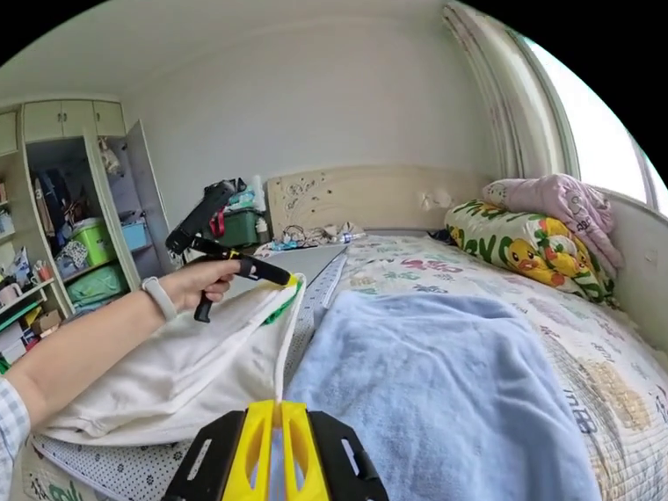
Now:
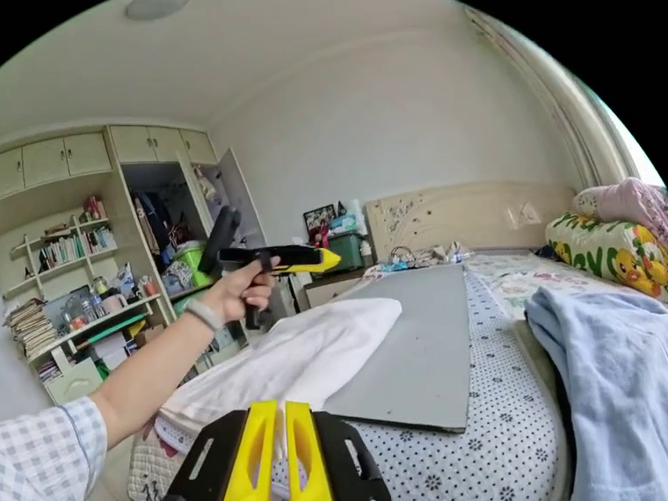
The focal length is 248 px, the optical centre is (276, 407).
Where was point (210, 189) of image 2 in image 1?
[113, 162]
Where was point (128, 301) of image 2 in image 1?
[23, 290]
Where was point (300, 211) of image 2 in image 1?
[201, 185]
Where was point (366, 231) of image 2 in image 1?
[264, 208]
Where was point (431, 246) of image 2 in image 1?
[324, 225]
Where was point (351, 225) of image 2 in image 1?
[248, 202]
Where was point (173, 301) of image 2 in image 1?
[67, 285]
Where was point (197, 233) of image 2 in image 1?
[94, 209]
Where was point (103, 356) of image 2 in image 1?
[2, 350]
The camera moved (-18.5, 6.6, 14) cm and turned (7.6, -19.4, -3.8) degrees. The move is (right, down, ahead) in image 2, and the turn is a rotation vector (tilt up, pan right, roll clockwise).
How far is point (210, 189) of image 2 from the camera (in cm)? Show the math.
Match in image 1: (113, 162)
Lens distortion: too large to triangulate
Depth ≈ 241.5 cm
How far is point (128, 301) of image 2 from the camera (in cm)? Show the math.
Match in image 1: (23, 290)
Lens distortion: too large to triangulate
Depth ≈ 209.4 cm
